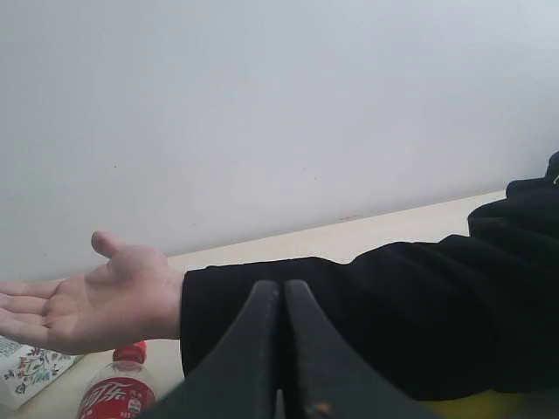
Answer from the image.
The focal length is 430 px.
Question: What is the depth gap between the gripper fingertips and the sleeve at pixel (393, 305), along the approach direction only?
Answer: ~0.130 meters.

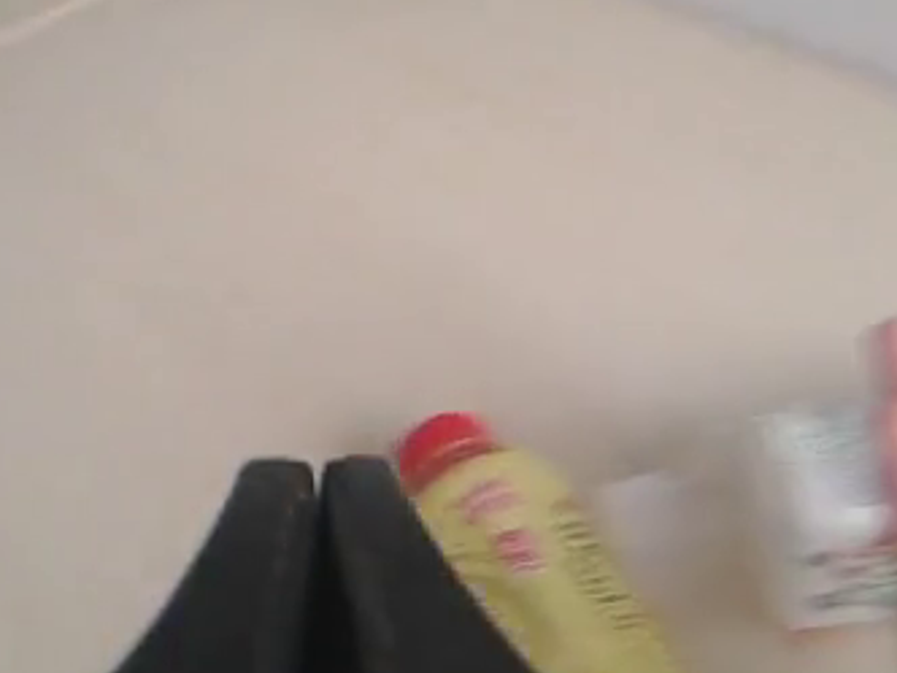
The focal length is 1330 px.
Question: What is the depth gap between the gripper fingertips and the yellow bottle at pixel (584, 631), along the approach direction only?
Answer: ~0.234 meters.

